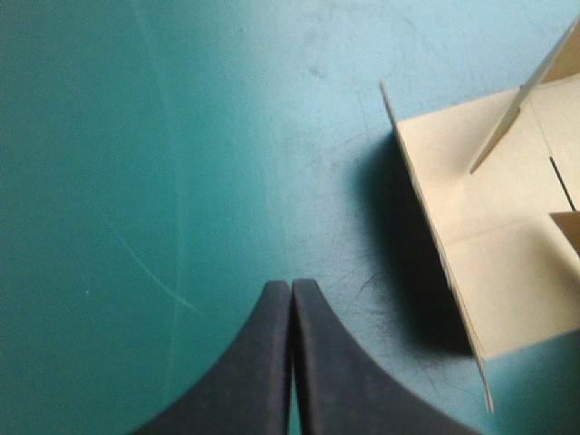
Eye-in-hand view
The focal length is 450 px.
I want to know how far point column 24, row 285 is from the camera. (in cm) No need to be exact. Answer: 34
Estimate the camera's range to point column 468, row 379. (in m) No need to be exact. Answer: 0.32
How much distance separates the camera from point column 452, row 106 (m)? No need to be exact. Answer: 0.37
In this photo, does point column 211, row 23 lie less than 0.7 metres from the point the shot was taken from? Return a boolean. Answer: true
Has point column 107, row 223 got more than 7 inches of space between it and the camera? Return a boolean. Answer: true
